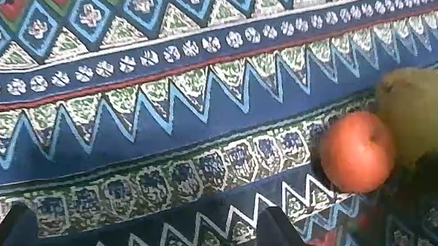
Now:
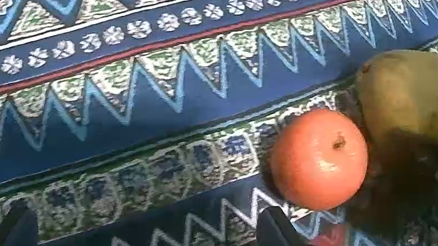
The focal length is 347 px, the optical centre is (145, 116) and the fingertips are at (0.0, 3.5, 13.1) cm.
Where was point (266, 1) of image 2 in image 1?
[311, 24]
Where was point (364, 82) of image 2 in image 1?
[381, 97]
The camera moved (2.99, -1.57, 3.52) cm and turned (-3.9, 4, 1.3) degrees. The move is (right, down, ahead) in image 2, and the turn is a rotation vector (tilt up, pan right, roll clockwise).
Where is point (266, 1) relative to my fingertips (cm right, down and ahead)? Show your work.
In image 1: (311, 24)
Lens distortion: too large to triangulate
Estimated depth ≈ 19.6 cm
Right of the camera ≈ 7.4 cm
Down from the camera ≈ -7.1 cm
Offset = (right, down, depth) − fingertips = (7.4, -7.1, 19.6) − (0.0, 3.5, 13.1) = (7.4, -10.6, 6.5) cm
Between the fingers? no
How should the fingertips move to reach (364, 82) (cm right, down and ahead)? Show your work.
In image 1: (381, 97)
Lens distortion: too large to triangulate
Estimated depth ≈ 14.6 cm
Right of the camera ≈ 10.8 cm
Down from the camera ≈ -1.7 cm
Offset = (right, down, depth) − fingertips = (10.8, -1.7, 14.6) − (0.0, 3.5, 13.1) = (10.8, -5.2, 1.5) cm
Between the fingers? no
